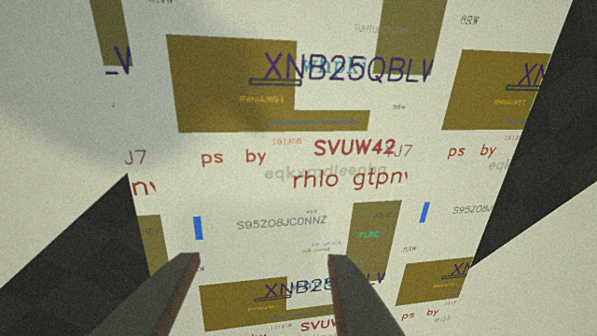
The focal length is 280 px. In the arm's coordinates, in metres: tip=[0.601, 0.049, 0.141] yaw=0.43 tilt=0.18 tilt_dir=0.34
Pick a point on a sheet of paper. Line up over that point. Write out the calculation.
Sheet of paper: pixel (319, 146)
Going straight down, the gripper lands at: (255, 182)
Offset right in the picture ≈ 0.033 m
Offset up in the picture ≈ 0.018 m
Picture right, in the arm's axes = (cos(yaw), sin(yaw)) = (cos(0.43), sin(0.43)) = (0.909, 0.417)
Picture up, in the arm's axes = (-sin(yaw), cos(yaw)) = (-0.417, 0.909)
Move = offset right × picture right + offset up × picture up = 0.033 × (0.909, 0.417) + 0.018 × (-0.417, 0.909) = (0.022, 0.030) m
New position = tip + move = (0.601, 0.049) + (0.022, 0.030) = (0.623, 0.079) m
Length of the move = √(0.022² + 0.030²) = 0.037 m
Lined up to begin with (within 0.02 m)? 0.037 ≥ 0.02, so no
